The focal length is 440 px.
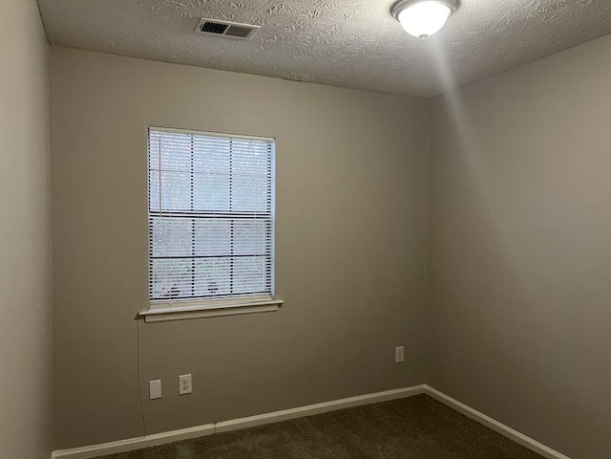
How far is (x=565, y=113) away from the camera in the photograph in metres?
2.64

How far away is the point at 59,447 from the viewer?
270 cm

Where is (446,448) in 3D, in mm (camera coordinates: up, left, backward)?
(-1412, -911, -2877)

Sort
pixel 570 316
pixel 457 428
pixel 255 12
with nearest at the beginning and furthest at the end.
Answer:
pixel 255 12 → pixel 570 316 → pixel 457 428

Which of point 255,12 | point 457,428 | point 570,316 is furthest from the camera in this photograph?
point 457,428

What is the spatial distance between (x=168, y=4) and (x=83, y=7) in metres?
0.42

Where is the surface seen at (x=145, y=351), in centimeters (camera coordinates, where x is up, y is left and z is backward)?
(-79, 103, -287)

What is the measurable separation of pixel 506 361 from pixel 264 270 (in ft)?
5.87

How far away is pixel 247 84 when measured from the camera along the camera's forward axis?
3.10 metres

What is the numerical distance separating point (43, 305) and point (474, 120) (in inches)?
120

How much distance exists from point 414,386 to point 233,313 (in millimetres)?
1743

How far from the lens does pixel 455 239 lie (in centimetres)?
345

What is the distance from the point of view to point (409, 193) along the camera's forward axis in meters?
3.69

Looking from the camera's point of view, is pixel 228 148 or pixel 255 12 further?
pixel 228 148

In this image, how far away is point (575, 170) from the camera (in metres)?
2.59

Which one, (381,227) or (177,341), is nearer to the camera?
(177,341)

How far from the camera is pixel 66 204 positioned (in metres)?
2.66

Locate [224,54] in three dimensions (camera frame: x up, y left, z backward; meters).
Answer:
(1.07, 0.50, -2.74)

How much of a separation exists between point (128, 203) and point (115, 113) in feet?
1.83

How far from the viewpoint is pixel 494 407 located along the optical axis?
10.3 ft

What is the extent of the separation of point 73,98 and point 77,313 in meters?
1.29

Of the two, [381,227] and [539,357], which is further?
[381,227]

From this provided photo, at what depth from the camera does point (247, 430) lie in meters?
3.10
